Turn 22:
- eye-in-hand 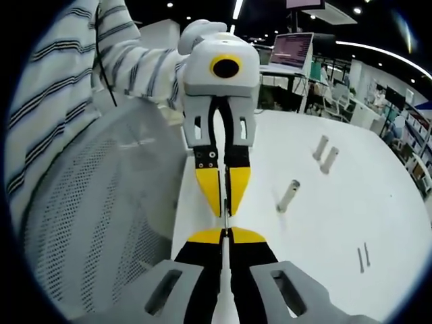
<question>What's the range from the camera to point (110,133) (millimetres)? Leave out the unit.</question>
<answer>155</answer>
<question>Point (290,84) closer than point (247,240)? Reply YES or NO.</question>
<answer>NO</answer>
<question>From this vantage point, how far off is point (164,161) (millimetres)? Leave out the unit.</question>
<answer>247</answer>
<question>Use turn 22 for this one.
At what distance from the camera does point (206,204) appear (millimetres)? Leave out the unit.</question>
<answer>215</answer>
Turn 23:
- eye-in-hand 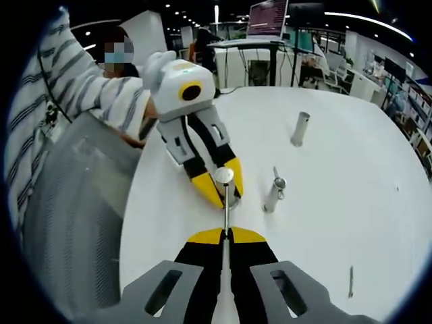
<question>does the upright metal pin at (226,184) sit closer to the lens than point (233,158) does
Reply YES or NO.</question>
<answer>YES</answer>
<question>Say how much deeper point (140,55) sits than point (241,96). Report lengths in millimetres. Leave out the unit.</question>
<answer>1620</answer>
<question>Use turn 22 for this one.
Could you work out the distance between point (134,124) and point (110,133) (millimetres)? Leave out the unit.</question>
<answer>49</answer>
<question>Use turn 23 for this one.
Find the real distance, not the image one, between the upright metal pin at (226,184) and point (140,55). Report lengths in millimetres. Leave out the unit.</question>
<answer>3499</answer>
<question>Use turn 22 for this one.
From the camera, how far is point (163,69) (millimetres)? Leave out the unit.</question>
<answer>185</answer>
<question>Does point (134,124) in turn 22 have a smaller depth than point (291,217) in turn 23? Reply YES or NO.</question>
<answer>NO</answer>
